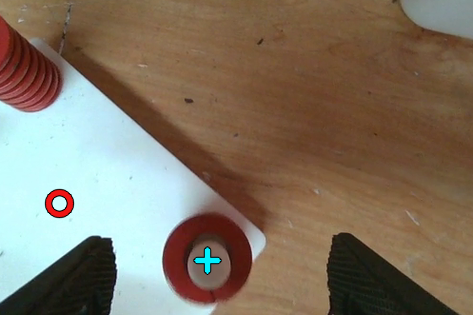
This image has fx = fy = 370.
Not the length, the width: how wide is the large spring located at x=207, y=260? 30 mm.
